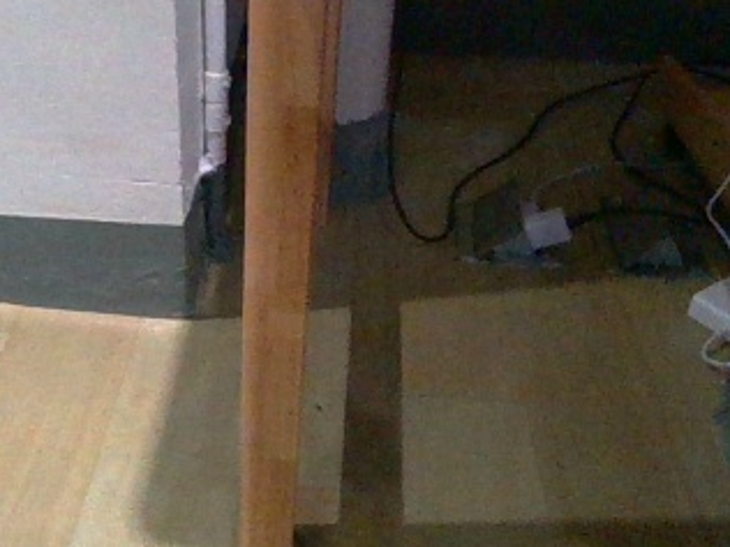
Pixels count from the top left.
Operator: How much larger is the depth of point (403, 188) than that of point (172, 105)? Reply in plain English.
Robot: The front-to-back separation from point (172, 105) back to point (403, 188) is 39 cm.
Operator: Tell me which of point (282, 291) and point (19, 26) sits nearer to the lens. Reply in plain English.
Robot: Depth-wise, of point (282, 291) and point (19, 26), the nearer is point (282, 291).
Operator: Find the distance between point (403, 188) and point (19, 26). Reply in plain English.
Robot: The estimated distance from point (19, 26) to point (403, 188) is 56 cm.
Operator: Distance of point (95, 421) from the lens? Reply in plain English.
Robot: Point (95, 421) has a depth from the camera of 81 cm.
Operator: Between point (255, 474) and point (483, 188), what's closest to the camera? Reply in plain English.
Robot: Comparing point (255, 474) and point (483, 188), the smaller distance from the camera belongs to point (255, 474).
